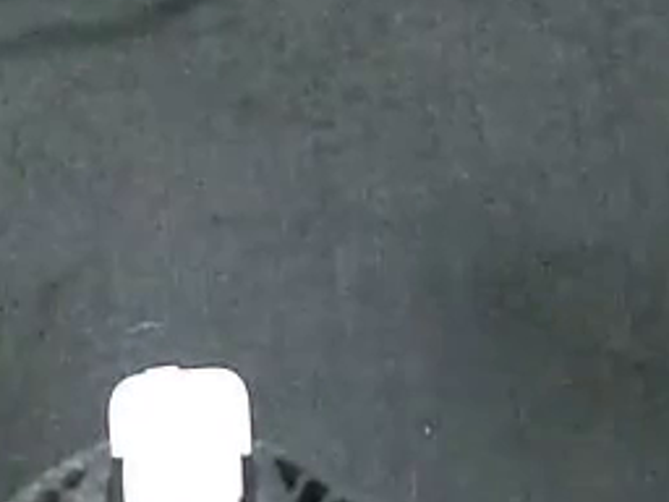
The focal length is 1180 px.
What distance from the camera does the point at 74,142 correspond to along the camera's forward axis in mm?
227

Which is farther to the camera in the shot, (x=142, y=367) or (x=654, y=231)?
(x=654, y=231)

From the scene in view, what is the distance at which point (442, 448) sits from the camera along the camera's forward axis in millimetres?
226

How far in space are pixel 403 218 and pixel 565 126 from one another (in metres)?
0.039

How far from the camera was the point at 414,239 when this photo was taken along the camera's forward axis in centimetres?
23.4

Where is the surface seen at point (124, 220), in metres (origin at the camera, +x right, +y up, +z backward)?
(-0.040, 0.006, -0.226)

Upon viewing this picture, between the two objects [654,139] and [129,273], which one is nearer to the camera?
[129,273]

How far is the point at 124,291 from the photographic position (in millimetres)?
223

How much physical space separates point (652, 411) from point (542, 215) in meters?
0.044

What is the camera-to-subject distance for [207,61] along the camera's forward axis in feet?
0.771

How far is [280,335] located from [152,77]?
0.057 meters

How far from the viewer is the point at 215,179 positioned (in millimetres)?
230

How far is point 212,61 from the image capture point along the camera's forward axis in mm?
235

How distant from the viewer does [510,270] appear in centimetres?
23.5

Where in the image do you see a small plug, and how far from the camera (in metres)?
(179,453), 0.123 metres

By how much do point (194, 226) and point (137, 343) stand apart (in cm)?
2.5

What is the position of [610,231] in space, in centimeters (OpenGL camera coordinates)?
(5.5, 0.4, -24.0)
